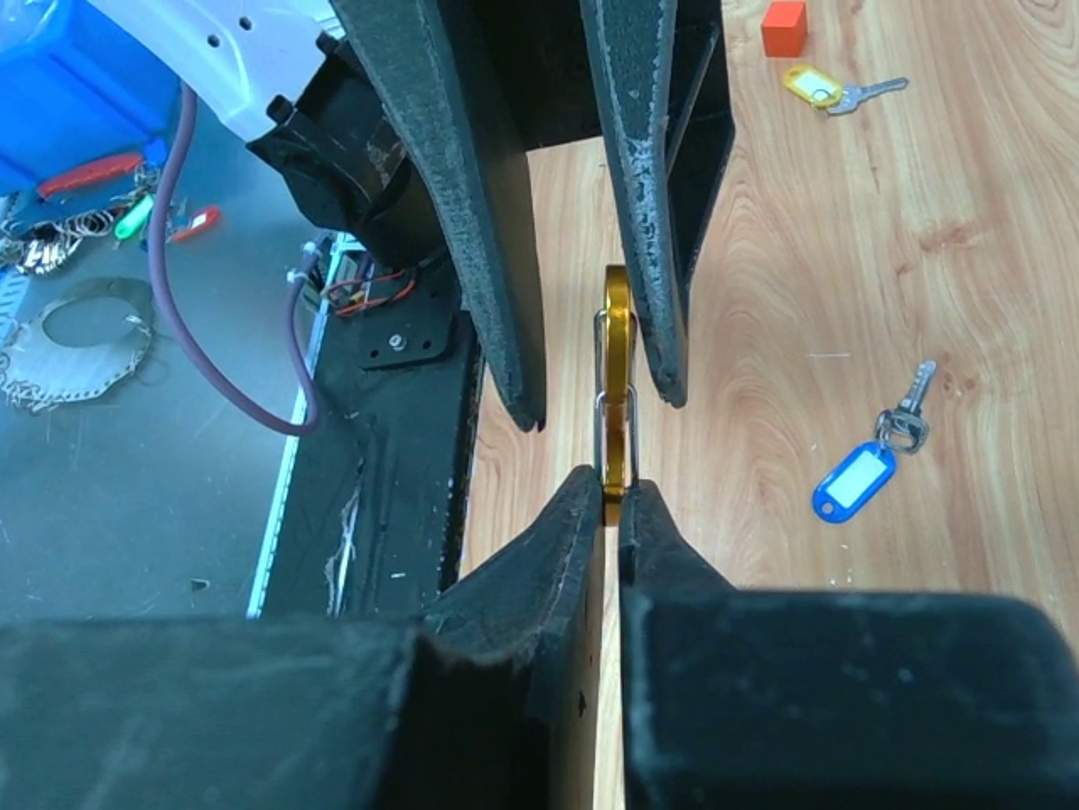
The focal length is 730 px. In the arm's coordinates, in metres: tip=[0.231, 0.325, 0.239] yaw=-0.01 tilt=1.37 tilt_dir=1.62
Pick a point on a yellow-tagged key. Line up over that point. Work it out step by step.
Yellow-tagged key: at (823, 86)
Going straight down, the gripper lands at: (754, 653)
Gap right in the image ≈ 0.070 m
Gap up in the image ≈ 0.353 m
Image right, in the arm's axes = (cos(yaw), sin(yaw)) = (cos(-0.01), sin(-0.01)) = (1.000, -0.010)
Image up, in the arm's axes = (-sin(yaw), cos(yaw)) = (0.010, 1.000)
Move = gap right * image right + gap up * image up = 0.070 * (1.000, -0.010) + 0.353 * (0.010, 1.000) = (0.074, 0.352) m
Goal = tip + move = (0.231, 0.325) + (0.074, 0.352) = (0.305, 0.677) m
Length of the move = sqrt(0.074^2 + 0.352^2) = 0.360 m
Already lined up (within 0.02 m)? 0.360 >= 0.02, so no
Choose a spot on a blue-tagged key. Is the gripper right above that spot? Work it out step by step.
Blue-tagged key: at (864, 475)
Going straight down, the gripper lands at: (754, 653)
Gap right in the image ≈ 0.060 m
Gap up in the image ≈ 0.082 m
Image right, in the arm's axes = (cos(yaw), sin(yaw)) = (cos(-0.01), sin(-0.01)) = (1.000, -0.010)
Image up, in the arm's axes = (-sin(yaw), cos(yaw)) = (0.010, 1.000)
Move = gap right * image right + gap up * image up = 0.060 * (1.000, -0.010) + 0.082 * (0.010, 1.000) = (0.061, 0.081) m
Goal = tip + move = (0.231, 0.325) + (0.061, 0.081) = (0.292, 0.406) m
Length of the move = sqrt(0.061^2 + 0.081^2) = 0.101 m
Lined up (within 0.02 m)? 0.101 >= 0.02, so no
